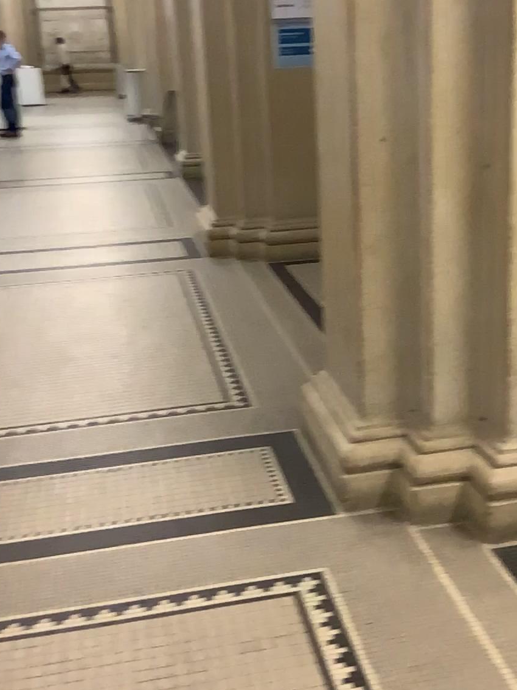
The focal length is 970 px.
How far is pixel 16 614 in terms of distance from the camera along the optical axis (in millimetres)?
2725

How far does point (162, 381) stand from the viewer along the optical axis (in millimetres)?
4415

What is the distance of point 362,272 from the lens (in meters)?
3.01

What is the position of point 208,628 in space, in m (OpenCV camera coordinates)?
(-0.13, 0.75, 2.60)

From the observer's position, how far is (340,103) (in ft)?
9.54

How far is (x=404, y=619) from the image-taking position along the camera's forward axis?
257 centimetres

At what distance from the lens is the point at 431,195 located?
283 cm

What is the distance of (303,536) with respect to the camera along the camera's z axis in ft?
9.90

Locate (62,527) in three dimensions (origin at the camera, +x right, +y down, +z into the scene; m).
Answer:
(-0.63, 0.59, 3.19)

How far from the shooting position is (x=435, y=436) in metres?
3.05

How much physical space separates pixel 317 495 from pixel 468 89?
4.68 ft

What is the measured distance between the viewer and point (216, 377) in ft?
14.6

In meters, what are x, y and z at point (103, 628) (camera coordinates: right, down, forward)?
(-0.41, 0.75, 2.64)
